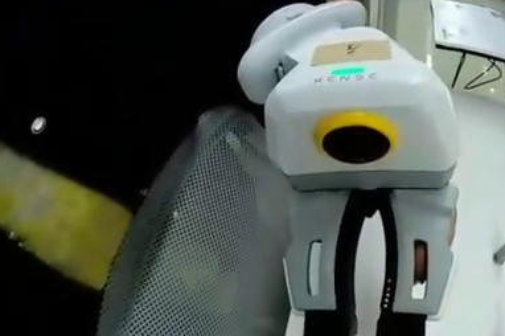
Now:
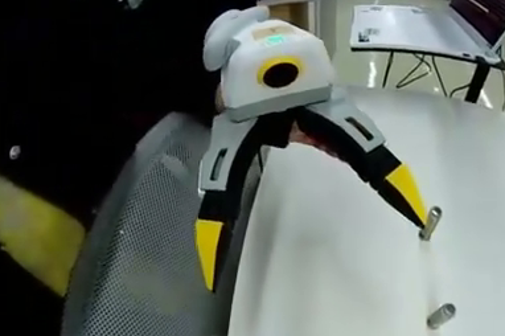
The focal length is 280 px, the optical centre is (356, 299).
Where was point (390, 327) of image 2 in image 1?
out of view
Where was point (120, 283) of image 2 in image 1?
[173, 272]
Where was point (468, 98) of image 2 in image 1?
out of view
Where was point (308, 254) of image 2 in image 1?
[381, 262]
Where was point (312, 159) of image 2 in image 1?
hidden
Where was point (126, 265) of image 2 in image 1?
[180, 252]
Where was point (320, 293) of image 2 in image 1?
hidden
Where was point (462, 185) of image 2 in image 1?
out of view
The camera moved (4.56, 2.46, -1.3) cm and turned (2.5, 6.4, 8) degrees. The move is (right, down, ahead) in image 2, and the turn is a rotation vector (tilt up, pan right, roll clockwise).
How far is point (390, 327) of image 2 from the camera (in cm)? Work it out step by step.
Same point in image 1: out of view, so can't triangulate
Estimated depth ≈ 31.0 cm
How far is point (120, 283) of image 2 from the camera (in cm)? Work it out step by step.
Same point in image 1: (173, 272)
Lens distortion: too large to triangulate
Estimated depth ≈ 20.0 cm
